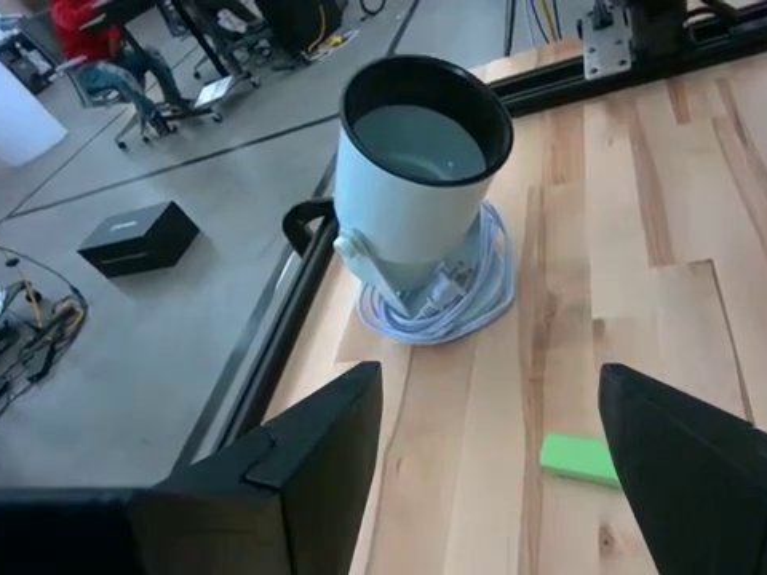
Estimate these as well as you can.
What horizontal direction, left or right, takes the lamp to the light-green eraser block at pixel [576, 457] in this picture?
right
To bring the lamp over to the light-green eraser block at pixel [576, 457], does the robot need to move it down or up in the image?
down
